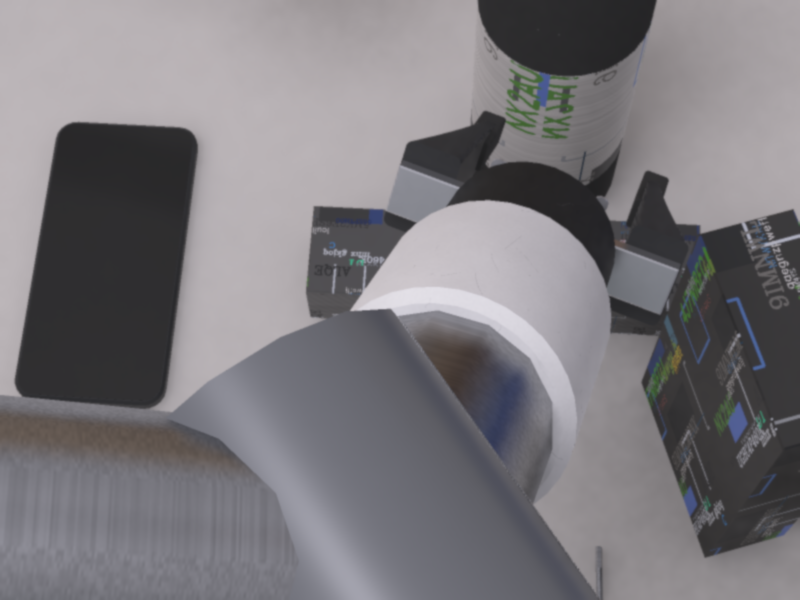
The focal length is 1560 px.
**Ranking the box near (x=734, y=383) and the phone near (x=108, y=265) by distance from the camera, which comes out farther?**
the phone

**Estimate, in the real 3D scene, the distance from the box near (x=734, y=383) to the phone near (x=108, y=265).**
~33.1 cm

**Tell me how far into the scene the spot at pixel (x=655, y=473) sits, measured from the camera.**
~74.5 cm

**What's the depth of the spot at pixel (x=32, y=309) in this frame?**
~77.4 cm

**Can you tell how far the spot at pixel (x=404, y=410) is from the camera?**
~31.0 cm

**What's the distance from my viewpoint to the spot at pixel (x=514, y=66)?**
~66.4 cm

**Tell me which of the spot at pixel (x=132, y=454) and the spot at pixel (x=739, y=473) sits nearer to the lens.**
the spot at pixel (x=132, y=454)

